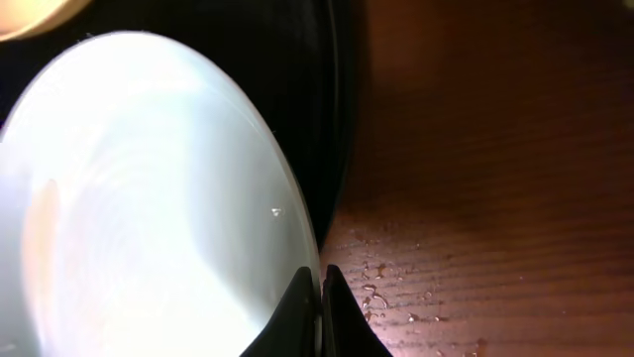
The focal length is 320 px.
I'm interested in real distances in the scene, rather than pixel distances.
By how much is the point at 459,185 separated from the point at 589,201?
1.99 inches

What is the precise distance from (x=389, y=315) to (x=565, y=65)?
130 mm

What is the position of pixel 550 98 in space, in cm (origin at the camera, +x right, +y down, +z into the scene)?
(9.9, -3.3, 13.3)

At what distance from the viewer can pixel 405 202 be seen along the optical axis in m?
0.14

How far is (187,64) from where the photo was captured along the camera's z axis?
11.6cm

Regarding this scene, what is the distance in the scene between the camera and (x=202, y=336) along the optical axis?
122mm

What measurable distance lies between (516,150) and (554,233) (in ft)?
0.12

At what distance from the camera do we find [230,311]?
11.8 centimetres

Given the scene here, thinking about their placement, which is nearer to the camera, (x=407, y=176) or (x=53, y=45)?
(x=407, y=176)

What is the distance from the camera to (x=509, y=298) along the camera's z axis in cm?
13.4

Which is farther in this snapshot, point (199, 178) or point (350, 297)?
point (199, 178)

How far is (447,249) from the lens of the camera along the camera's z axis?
0.14 metres

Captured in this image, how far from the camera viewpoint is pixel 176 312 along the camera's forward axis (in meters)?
0.12

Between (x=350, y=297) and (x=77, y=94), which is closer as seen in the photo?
(x=350, y=297)

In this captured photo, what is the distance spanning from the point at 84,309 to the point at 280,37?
0.490 ft

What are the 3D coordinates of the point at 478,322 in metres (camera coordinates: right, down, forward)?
(0.071, 0.062, 0.137)

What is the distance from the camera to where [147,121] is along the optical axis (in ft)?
0.41

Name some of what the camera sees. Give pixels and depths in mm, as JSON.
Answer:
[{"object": "mint-blue plate", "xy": [139, 198], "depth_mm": 128}]
